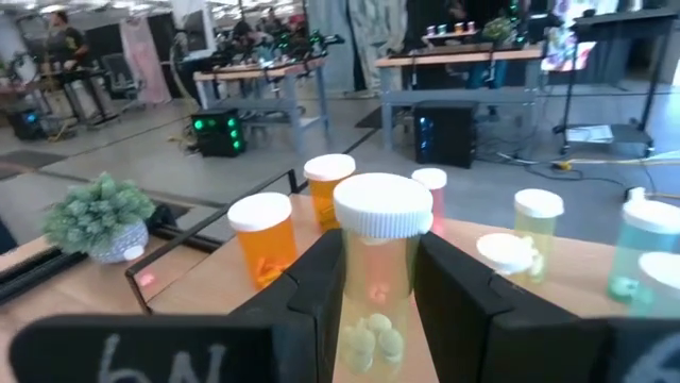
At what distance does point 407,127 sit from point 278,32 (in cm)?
178.5

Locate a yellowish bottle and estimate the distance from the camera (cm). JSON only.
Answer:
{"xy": [374, 279], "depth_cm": 9.4}

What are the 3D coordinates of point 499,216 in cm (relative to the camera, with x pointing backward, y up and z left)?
(-199.4, -15.7, -94.1)

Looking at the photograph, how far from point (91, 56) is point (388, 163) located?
5228 millimetres

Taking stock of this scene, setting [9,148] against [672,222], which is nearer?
[672,222]

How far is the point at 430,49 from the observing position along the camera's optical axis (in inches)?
114.16

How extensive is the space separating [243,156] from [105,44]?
12.452ft

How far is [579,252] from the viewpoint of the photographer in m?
0.26

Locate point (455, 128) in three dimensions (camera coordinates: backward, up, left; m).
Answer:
(-2.685, 0.484, -0.913)

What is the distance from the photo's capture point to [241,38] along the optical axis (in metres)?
3.99

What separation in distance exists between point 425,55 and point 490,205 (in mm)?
1421

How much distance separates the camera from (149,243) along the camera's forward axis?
63.2cm

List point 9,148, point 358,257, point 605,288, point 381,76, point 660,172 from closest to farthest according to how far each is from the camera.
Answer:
point 358,257
point 605,288
point 660,172
point 381,76
point 9,148

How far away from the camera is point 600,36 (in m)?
2.52

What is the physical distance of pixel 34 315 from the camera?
0.49 m

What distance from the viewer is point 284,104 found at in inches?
138.05

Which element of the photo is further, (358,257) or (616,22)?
(616,22)

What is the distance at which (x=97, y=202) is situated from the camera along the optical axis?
537mm
